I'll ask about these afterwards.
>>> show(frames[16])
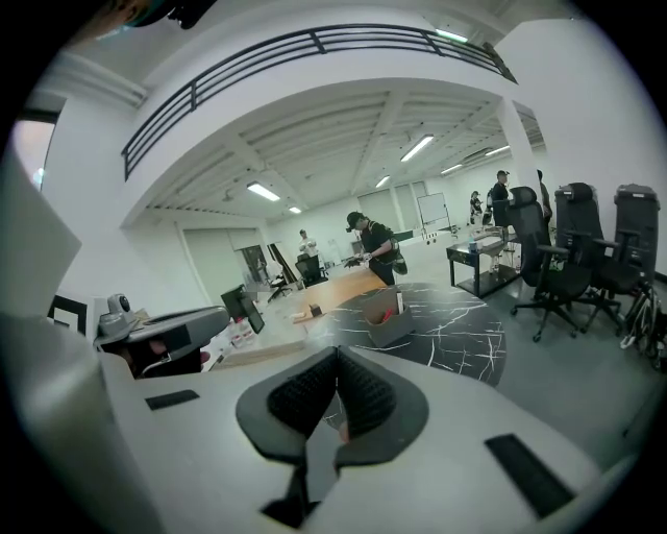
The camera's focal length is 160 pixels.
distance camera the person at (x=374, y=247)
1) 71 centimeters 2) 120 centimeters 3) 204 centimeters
3
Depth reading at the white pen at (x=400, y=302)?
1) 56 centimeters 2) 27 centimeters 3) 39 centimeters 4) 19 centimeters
1
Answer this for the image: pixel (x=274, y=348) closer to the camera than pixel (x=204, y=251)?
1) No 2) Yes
2
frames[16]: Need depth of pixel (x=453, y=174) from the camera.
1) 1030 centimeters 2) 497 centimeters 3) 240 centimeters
2
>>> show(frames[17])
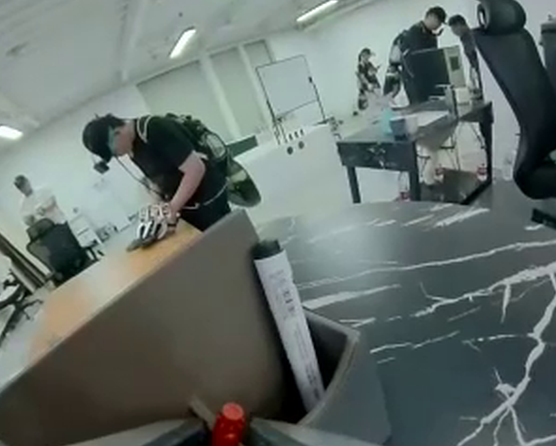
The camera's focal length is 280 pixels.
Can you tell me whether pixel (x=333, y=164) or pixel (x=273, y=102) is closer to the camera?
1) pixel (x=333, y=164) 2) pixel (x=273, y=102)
1
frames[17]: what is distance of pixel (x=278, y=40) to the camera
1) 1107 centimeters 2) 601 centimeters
2
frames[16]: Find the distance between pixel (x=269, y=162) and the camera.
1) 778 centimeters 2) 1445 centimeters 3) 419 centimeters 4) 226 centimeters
4
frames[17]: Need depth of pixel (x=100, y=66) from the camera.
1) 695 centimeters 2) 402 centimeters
2
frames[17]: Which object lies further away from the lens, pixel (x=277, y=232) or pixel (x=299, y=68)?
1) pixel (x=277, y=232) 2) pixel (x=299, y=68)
2
